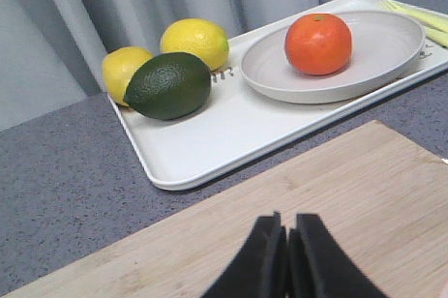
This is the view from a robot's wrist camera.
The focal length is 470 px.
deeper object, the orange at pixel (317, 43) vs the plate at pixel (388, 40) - the plate
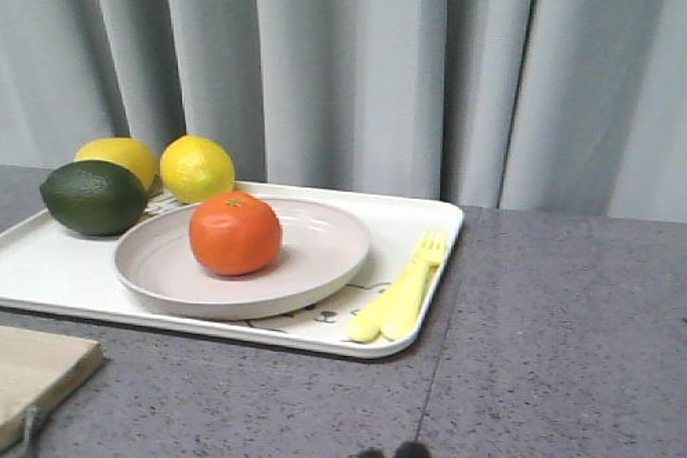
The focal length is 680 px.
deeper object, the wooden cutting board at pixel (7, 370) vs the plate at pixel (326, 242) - the plate
